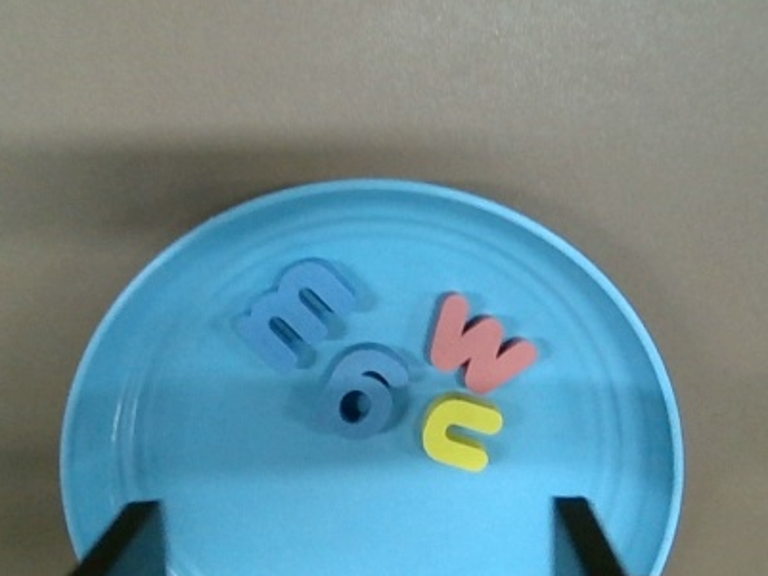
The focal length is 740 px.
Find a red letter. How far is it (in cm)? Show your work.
Position in the image: (479, 339)
Endpoints: (435, 322), (517, 376)
Span in the image = √((517 − 435)² + (376 − 322)²) = 98 px
True span ≈ 3.2 cm
Distance from the camera = focal length × true span ÷ span in the image = 740 × 3.2 ÷ 98 = 24.2 cm
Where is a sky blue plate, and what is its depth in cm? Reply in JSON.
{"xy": [177, 418], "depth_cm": 24.5}
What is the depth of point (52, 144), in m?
0.235
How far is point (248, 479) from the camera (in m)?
0.252
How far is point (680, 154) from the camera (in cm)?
23.8
